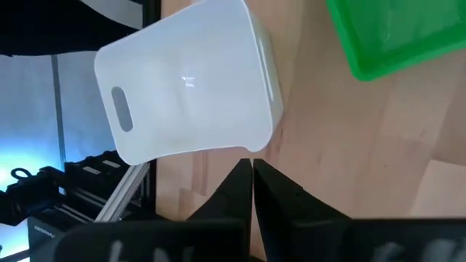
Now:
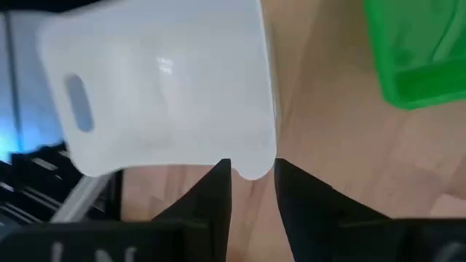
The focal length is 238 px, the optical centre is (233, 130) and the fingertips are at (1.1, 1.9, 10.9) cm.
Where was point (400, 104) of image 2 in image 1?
[362, 78]
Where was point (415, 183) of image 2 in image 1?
[405, 153]
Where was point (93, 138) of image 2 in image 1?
[132, 136]
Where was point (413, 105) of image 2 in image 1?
[372, 76]
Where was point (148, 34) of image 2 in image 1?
[171, 51]
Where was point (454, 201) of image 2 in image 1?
[443, 165]
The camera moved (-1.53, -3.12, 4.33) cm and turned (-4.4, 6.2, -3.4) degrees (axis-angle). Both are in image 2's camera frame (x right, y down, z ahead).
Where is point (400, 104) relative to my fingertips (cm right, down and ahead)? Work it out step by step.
In image 1: (362, 78)
Lens distortion: small
With the camera's turn undone = (362, 78) rotated by (4.4, -6.2, 3.4) degrees = (336, 69)
Disparity in x = 336 − 400 = -64 px
Pixels from centre = 336 − 233 = 103 px
Depth = (focal length × move right − pixels from centre × move ahead) / disparity = (238 × (-1.53) − 103 × 4.33) / (-64) = (-364.14 − 445.99) / (-64) = -810.13 / (-64) = 12.7 cm
Right of the camera = (x − centre x) × depth / focal length = (400 − 233) × 12.7 / 238 = 8.9 cm
Down from the camera = (y − centre y) × depth / focal length = (104 − 130) × 12.7 / 238 = -1.4 cm
From the fingertips = (right, down, depth) − fingertips = (8.9, -1.4, 12.7) − (1.1, 1.9, 10.9) = (7.8, -3.3, 1.8) cm
Is that point where the fingertips would close? no
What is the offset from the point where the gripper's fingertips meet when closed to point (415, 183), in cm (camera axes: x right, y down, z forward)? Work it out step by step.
In image 1: (405, 153)
Lens distortion: small
With the camera's turn undone = (405, 153) rotated by (4.4, -6.2, 3.4) degrees = (367, 142)
Disparity in x = 367 − 415 = -48 px
Pixels from centre = 367 − 233 = 134 px
Depth = (focal length × move right − pixels from centre × move ahead) / disparity = (238 × (-1.53) − 134 × 4.33) / (-48) = (-364.14 − 580.22) / (-48) = -944.36 / (-48) = 19.7 cm
Right of the camera ≈ 15.3 cm
Down from the camera ≈ 4.5 cm
From the fingertips = (right, down, depth) − fingertips = (15.3, 4.5, 19.7) − (1.1, 1.9, 10.9) = (14.2, 2.6, 8.8) cm
Is that point where the fingertips would close? no
